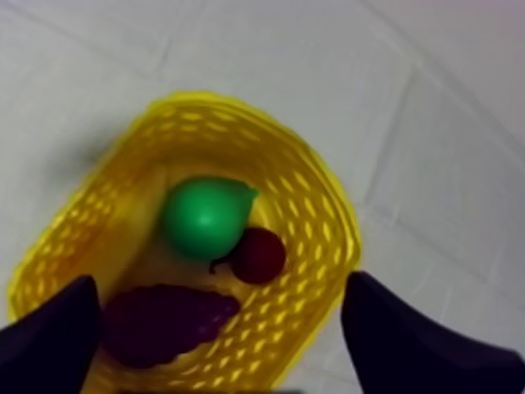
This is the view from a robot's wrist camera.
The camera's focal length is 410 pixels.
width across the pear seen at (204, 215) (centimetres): 5.9
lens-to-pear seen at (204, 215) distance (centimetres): 27.8
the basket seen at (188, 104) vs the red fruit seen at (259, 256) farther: red fruit
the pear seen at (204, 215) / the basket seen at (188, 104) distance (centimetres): 8.1
